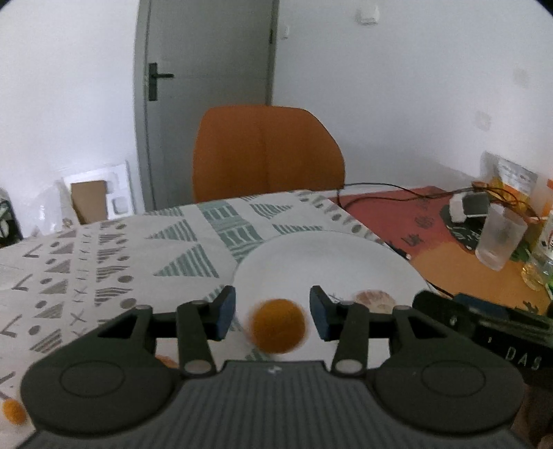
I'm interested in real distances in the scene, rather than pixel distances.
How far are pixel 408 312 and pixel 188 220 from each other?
0.37 meters

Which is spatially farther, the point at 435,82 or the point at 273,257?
the point at 435,82

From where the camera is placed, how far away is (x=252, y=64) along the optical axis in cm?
140.5

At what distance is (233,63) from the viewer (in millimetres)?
1352

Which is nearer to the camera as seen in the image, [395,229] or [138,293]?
[138,293]

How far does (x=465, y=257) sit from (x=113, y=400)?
50.4 cm

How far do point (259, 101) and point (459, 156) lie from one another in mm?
1315

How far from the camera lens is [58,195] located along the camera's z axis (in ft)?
3.52

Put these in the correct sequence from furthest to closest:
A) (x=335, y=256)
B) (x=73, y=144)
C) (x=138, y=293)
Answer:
(x=73, y=144), (x=335, y=256), (x=138, y=293)

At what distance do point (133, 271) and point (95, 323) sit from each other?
9.0 cm

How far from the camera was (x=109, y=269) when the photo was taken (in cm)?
27.9

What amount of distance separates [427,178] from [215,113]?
2.351 ft

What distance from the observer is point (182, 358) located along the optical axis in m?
0.06

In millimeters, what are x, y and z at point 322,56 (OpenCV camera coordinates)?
(240, -879, 1060)

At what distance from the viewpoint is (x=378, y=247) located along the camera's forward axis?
0.30 m

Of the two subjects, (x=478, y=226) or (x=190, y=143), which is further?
(x=190, y=143)

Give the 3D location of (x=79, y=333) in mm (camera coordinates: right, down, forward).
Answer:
(-199, 104, 191)

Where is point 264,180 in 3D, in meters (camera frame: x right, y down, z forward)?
(-0.030, -0.150, 0.756)

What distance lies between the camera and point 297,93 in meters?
1.32

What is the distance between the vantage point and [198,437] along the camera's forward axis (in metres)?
0.04

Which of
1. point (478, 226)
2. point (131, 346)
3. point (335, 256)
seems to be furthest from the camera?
point (478, 226)

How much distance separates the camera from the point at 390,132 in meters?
0.86

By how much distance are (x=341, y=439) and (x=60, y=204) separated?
5.344 feet
